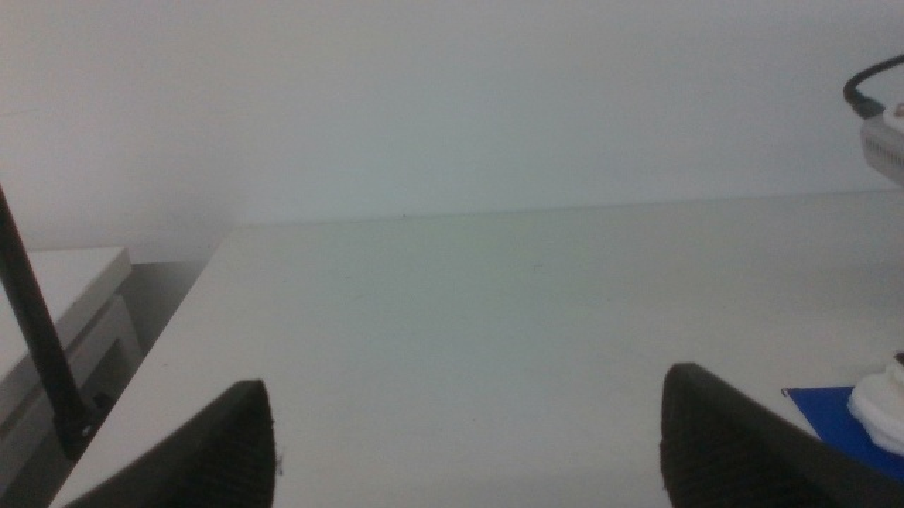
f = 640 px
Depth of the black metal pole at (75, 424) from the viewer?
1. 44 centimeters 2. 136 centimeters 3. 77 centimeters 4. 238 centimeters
1
